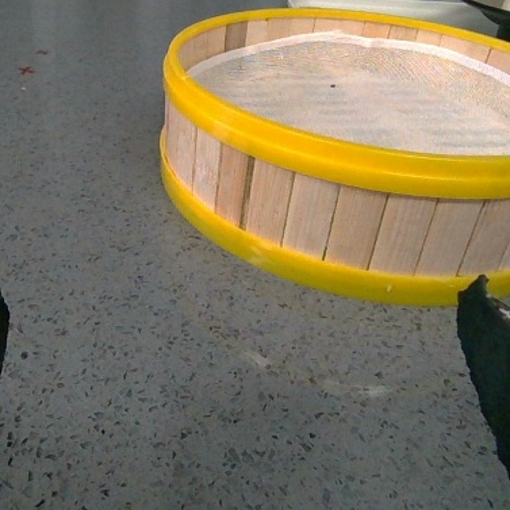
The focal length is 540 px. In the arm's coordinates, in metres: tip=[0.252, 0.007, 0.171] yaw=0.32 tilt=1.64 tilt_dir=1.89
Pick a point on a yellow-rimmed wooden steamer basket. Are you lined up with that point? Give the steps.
Yellow-rimmed wooden steamer basket: pixel (356, 219)
Spot straight below the gripper: below the picture
Offset right in the picture ≈ 0.060 m
Offset up in the picture ≈ 0.095 m
Picture right, in the arm's axes = (cos(yaw), sin(yaw)) = (cos(0.32), sin(0.32)) = (0.949, 0.315)
Picture up, in the arm's axes = (-sin(yaw), cos(yaw)) = (-0.315, 0.949)
Move = offset right · picture right + offset up · picture up = 0.060 · (0.949, 0.315) + 0.095 · (-0.315, 0.949) = (0.027, 0.109) m
Target = tip + move = (0.252, 0.007) + (0.027, 0.109) = (0.279, 0.116) m
Distance to move = √(0.027² + 0.109²) = 0.112 m
Lined up (within 0.02 m)? 0.112 ≥ 0.02, so no
